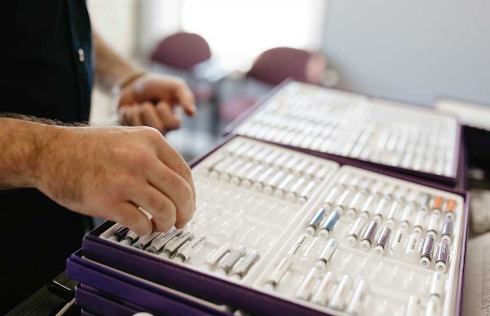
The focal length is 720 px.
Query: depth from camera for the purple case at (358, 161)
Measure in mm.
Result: 1049
